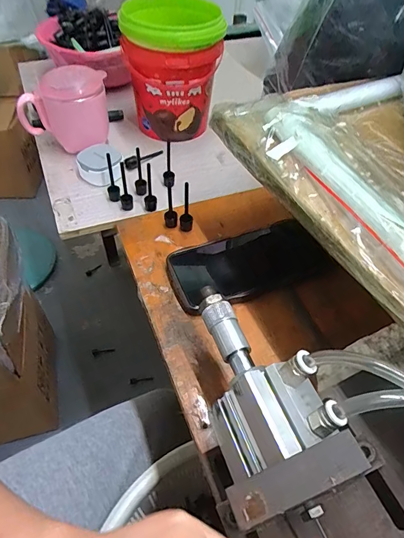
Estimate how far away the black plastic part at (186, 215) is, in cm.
41.4
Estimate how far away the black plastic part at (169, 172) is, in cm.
46.9
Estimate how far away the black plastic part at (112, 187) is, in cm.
44.8
